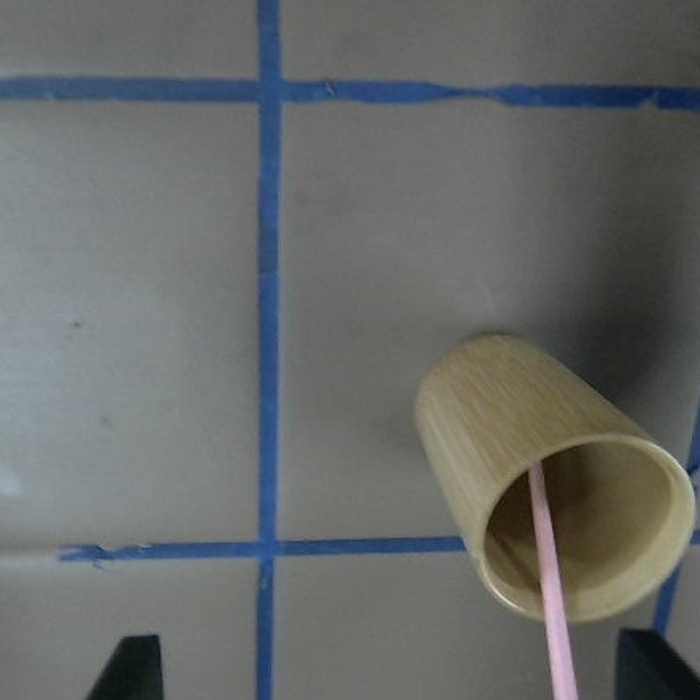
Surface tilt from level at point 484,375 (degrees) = 90
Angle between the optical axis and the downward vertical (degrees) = 18
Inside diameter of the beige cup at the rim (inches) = 3.1
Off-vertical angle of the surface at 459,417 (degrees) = 0
